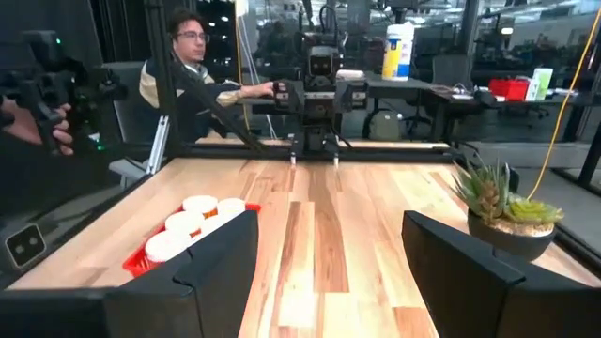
hand lateral shift for the basket @ [138, 266] (metres) = left by 0.204
axial distance tip to the basket @ [138, 266] (metres) = 0.191
Cam-frame end effector up/down to face the basket @ [138, 266] = down
